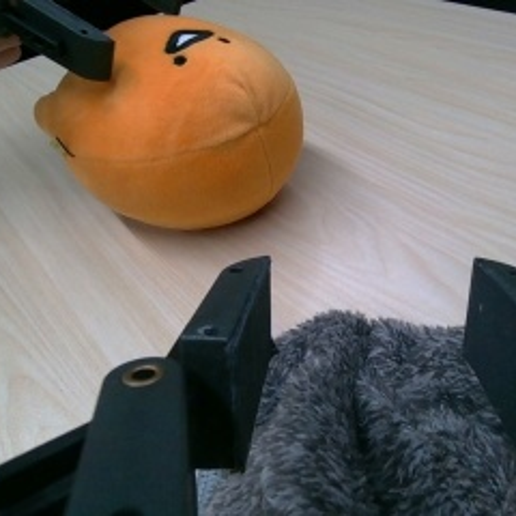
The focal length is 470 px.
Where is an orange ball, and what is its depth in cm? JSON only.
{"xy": [177, 134], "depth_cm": 21.4}
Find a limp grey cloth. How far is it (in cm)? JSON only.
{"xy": [379, 441], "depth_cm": 12.8}
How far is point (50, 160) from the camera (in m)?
0.36
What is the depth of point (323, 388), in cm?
13.7
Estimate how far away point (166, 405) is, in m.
0.06
